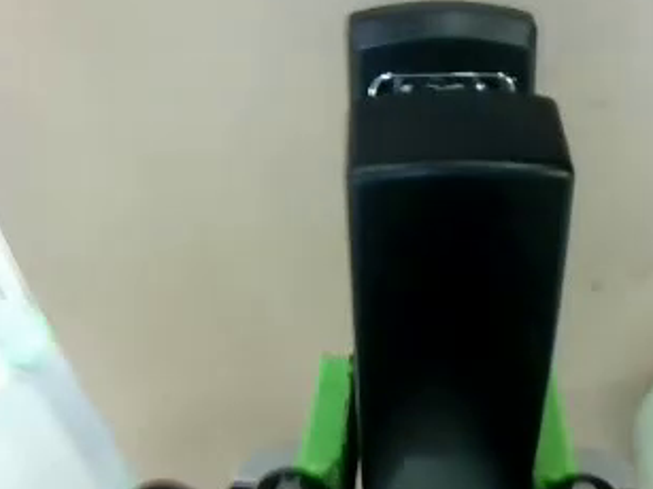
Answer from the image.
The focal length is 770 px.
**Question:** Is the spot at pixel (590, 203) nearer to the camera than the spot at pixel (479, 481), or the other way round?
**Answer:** The spot at pixel (479, 481) is nearer.

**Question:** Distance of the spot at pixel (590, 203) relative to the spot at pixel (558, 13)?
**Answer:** About 8.2 cm apart.

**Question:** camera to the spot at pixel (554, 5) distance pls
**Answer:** About 29.1 cm.

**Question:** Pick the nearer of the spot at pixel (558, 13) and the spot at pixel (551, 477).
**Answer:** The spot at pixel (551, 477) is closest.

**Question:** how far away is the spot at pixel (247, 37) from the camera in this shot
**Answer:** Close to 31.7 cm.

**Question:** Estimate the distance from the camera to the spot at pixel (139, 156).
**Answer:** 34.5 cm or so.

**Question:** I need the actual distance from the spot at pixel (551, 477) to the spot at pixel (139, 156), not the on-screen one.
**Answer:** Just about 27.4 cm.

